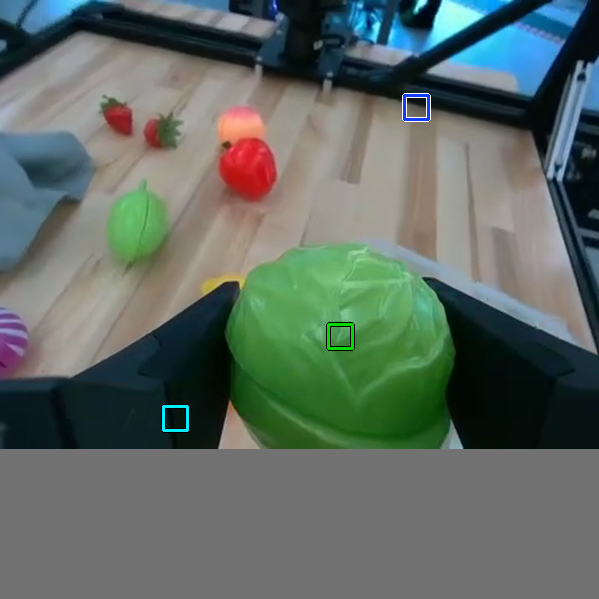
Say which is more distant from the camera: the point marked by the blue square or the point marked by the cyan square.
The point marked by the blue square.
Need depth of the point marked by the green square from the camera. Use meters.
Roughly 0.07 metres.
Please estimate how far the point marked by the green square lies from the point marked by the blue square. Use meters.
Roughly 0.59 metres.
